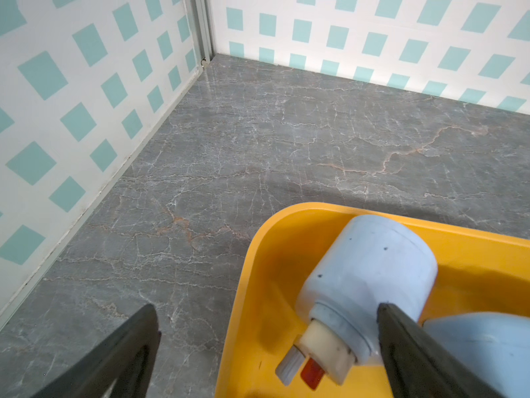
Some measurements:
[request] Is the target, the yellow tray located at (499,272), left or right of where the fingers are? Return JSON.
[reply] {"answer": "right"}
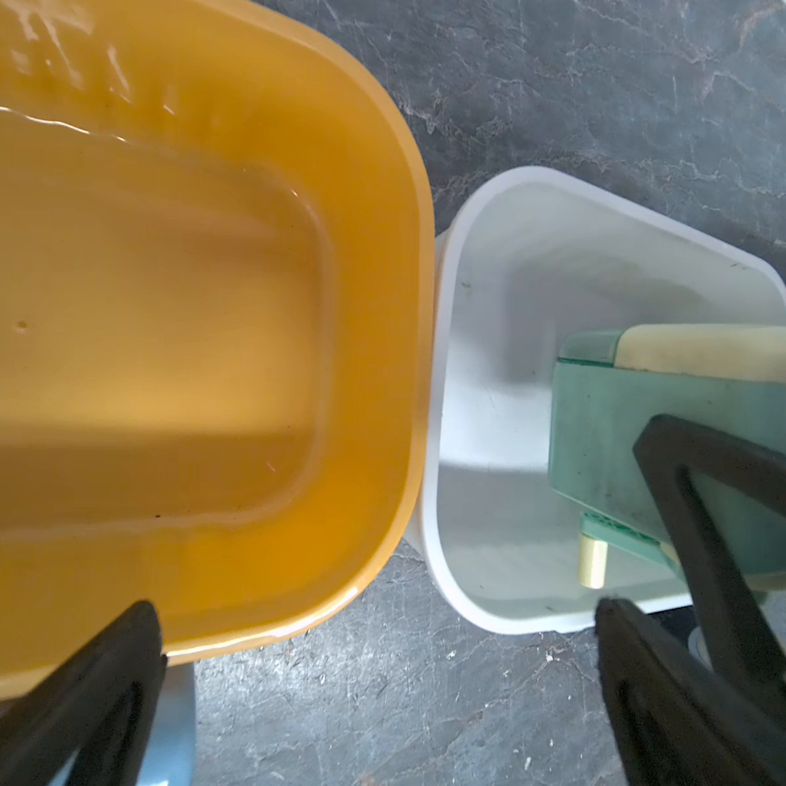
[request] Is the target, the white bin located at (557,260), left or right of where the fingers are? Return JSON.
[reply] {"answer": "right"}
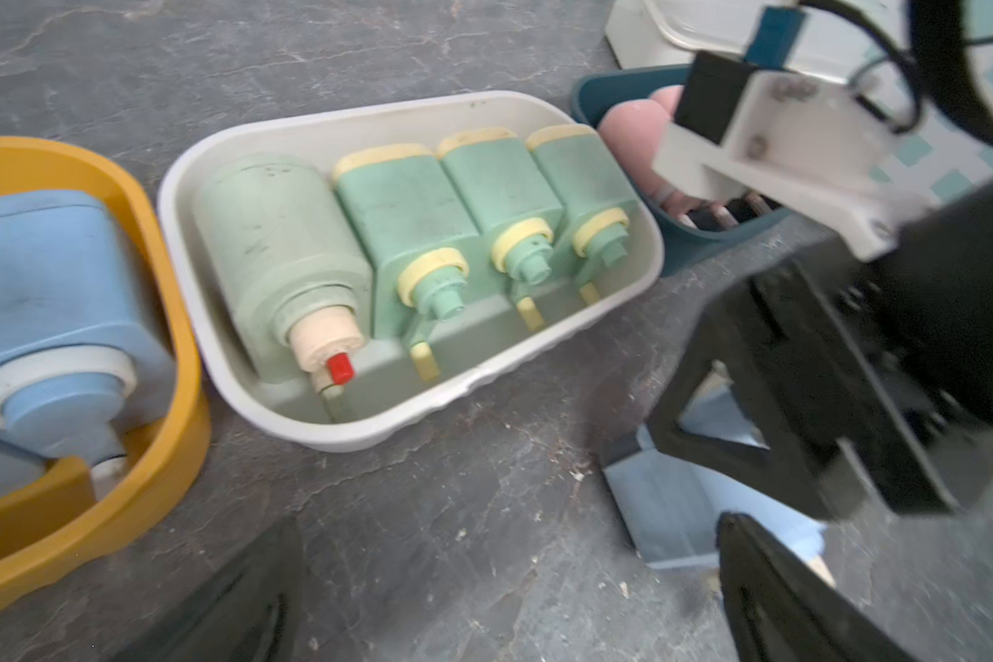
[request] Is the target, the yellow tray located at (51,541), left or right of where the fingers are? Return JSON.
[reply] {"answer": "left"}
